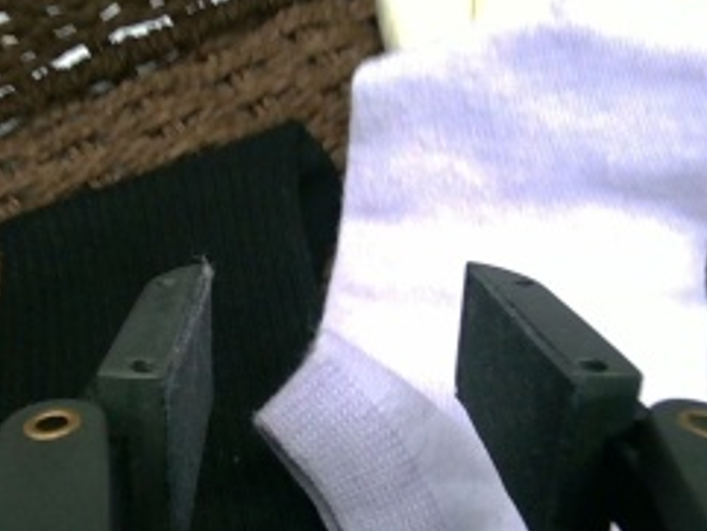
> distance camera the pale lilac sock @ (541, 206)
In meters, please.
0.152 m
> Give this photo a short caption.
Gripper over pale and dark knitted fabric
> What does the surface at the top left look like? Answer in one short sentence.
It is a brown, woven surface with a coarse texture.
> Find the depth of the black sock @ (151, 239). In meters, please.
0.148 m
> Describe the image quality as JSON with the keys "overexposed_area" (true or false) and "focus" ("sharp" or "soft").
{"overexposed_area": true, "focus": "soft"}
